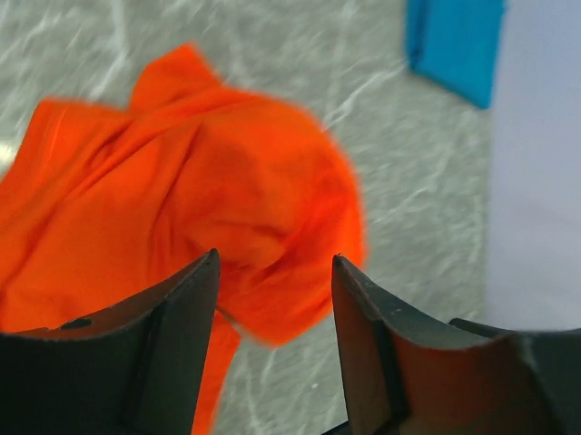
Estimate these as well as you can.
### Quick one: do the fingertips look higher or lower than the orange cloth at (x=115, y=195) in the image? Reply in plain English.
In the image, the fingertips appear lower than the orange cloth at (x=115, y=195).

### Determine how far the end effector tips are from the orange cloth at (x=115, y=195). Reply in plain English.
Estimated at 167 millimeters.

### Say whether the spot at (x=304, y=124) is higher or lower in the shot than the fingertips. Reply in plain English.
The spot at (x=304, y=124) is higher in the shot.

